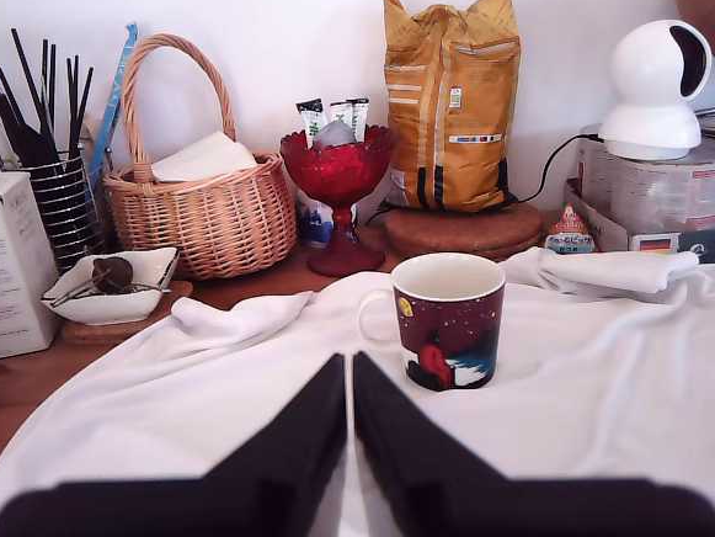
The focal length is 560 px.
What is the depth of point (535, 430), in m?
0.362
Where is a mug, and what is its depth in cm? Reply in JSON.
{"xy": [451, 322], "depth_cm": 38.4}
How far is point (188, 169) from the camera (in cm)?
62.6
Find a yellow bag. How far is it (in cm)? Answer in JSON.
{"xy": [451, 99], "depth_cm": 62.0}
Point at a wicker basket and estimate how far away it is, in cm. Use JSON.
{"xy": [201, 209], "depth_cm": 58.2}
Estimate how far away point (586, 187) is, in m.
0.648
